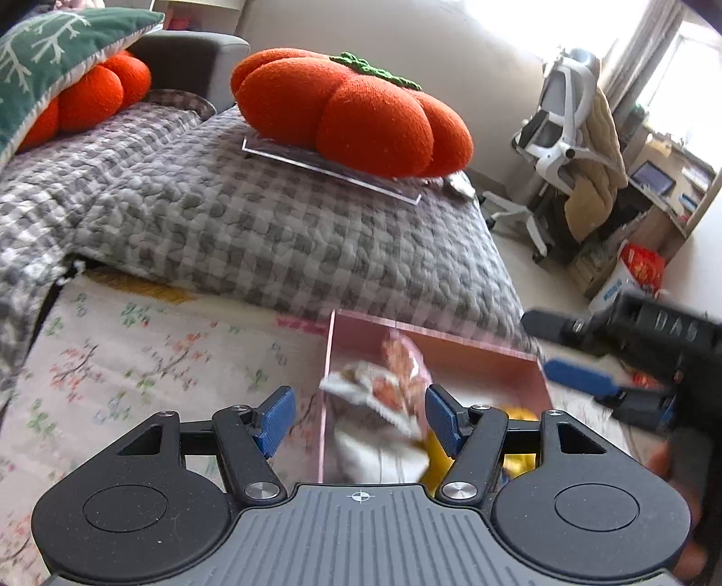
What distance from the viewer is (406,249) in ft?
1.169

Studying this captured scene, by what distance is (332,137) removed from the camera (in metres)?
0.328

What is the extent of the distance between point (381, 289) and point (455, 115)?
294 mm

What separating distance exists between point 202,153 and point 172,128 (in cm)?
15.9

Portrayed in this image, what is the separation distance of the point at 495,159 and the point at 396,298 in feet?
7.087

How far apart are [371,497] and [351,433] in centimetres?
16.3

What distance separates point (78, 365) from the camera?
20.0cm

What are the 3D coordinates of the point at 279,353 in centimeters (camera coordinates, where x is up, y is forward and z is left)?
(-3.7, 29.6, 7.4)

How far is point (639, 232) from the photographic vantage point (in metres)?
1.269

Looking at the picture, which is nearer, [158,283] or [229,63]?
[158,283]

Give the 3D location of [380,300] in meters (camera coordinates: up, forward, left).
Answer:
(0.011, 0.335, -0.018)

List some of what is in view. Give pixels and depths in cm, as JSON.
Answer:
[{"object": "office chair", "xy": [559, 135], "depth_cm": 124.2}, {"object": "grey checked quilt", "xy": [271, 226], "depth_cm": 30.6}, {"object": "pink box", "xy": [474, 354], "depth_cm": 33.9}, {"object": "orange pumpkin cushion", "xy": [357, 113], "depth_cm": 31.1}, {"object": "white pecan packet", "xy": [384, 392], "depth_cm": 24.1}]

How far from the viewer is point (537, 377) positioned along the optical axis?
344 mm

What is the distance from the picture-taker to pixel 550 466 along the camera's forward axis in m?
0.063

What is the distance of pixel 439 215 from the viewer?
1.506 ft

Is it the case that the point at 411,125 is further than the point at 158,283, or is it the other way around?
the point at 411,125

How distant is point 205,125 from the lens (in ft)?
1.365
